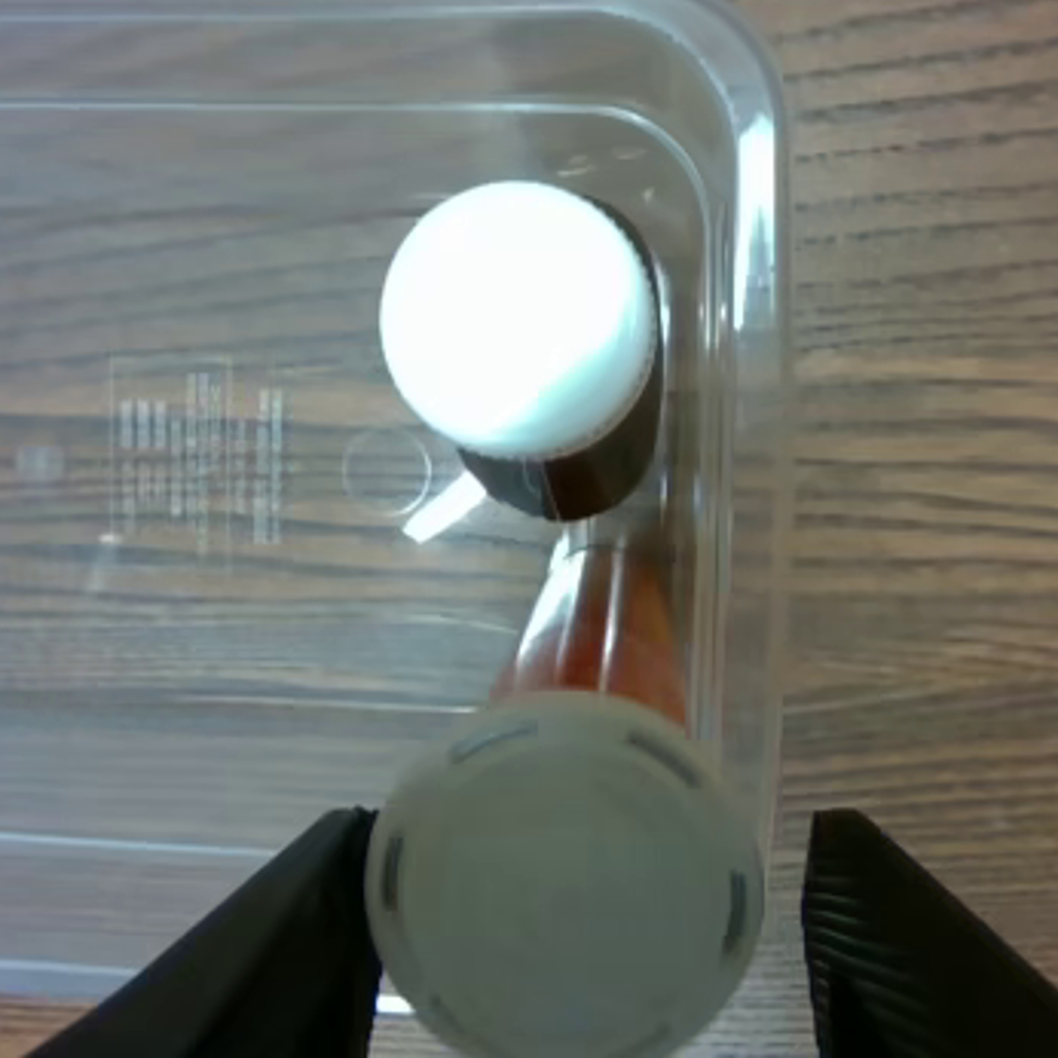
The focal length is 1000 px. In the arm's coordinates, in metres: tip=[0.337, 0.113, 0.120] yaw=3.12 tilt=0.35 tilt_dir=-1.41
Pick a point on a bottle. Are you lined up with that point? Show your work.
Bottle: at (521, 295)
Going straight down, the gripper lands at: (618, 611)
Offset right in the image ~ -0.007 m
Offset up in the image ~ 0.055 m
Image right, in the arm's axes = (cos(yaw), sin(yaw)) = (cos(3.12), sin(3.12)) = (-1.000, 0.022)
Image up, in the arm's axes = (-sin(yaw), cos(yaw)) = (-0.022, -1.000)
Move = offset right * image right + offset up * image up = -0.007 * (-1.000, 0.022) + 0.055 * (-0.022, -1.000) = (0.006, -0.055) m
New position = tip + move = (0.337, 0.113) + (0.006, -0.055) = (0.343, 0.058) m
Length of the move = sqrt(0.006**2 + (-0.055)**2) = 0.055 m
Lined up (within 0.02 m)? 0.055 >= 0.02, so no
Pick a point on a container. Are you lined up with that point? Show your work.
Container: at (74, 582)
Going straight down, the gripper lands at: (618, 611)
Offset right in the image ~ -0.129 m
Offset up in the image ~ 0.003 m
Image right, in the arm's axes = (cos(yaw), sin(yaw)) = (cos(3.12), sin(3.12)) = (-1.000, 0.022)
Image up, in the arm's axes = (-sin(yaw), cos(yaw)) = (-0.022, -1.000)
Move = offset right * image right + offset up * image up = -0.129 * (-1.000, 0.022) + 0.003 * (-0.022, -1.000) = (0.129, -0.006) m
New position = tip + move = (0.337, 0.113) + (0.129, -0.006) = (0.466, 0.107) m
Length of the move = sqrt(0.129**2 + (-0.006)**2) = 0.129 m
Lined up (within 0.02 m)? 0.129 >= 0.02, so no
